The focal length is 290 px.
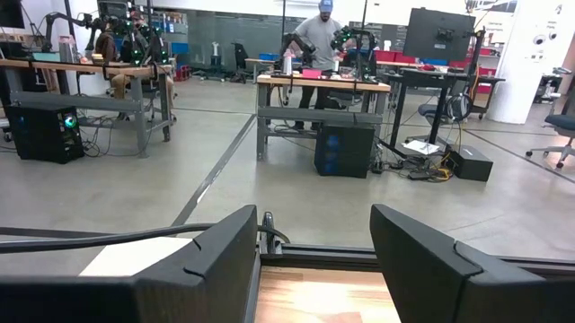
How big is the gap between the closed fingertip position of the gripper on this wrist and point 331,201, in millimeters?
2175

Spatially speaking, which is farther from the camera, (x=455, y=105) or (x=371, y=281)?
(x=455, y=105)

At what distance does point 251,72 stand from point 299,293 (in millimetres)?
5139

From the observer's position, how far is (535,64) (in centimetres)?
450.7

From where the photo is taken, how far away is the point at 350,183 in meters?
2.564

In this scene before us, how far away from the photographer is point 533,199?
8.167ft

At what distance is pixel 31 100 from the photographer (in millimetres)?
2532

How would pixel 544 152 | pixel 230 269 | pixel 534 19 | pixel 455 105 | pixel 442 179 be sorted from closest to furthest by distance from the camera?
1. pixel 230 269
2. pixel 442 179
3. pixel 455 105
4. pixel 544 152
5. pixel 534 19

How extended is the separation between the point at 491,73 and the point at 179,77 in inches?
212.14

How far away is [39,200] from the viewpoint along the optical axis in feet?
6.426

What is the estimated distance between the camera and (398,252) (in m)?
0.084

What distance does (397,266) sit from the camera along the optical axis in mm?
85

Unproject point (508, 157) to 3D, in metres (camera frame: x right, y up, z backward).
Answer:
(2.649, 0.079, -3.497)

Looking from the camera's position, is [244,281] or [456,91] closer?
[244,281]

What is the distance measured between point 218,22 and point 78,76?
7.927 ft

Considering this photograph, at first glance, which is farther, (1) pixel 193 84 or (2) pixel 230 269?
(1) pixel 193 84

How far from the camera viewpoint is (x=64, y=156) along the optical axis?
2496mm

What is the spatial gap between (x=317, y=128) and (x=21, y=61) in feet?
8.735

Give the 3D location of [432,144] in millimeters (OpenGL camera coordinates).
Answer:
(1636, 229, -3324)

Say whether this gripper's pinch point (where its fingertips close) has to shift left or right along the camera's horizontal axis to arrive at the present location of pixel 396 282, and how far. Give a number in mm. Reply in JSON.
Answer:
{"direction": "right", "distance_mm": 22}

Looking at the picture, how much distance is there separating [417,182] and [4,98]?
390.1 centimetres

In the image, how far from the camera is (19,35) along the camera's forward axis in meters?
2.802

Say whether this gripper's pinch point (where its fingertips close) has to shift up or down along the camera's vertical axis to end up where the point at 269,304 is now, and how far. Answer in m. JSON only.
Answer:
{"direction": "down", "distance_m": 0.119}

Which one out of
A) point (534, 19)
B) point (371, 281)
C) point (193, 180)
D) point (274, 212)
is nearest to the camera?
point (371, 281)

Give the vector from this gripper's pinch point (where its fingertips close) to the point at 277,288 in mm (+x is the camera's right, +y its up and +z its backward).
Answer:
(-24, -112, -195)

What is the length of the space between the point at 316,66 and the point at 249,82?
289.9 centimetres

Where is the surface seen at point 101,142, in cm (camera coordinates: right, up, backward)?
(-199.9, 23.0, -305.0)
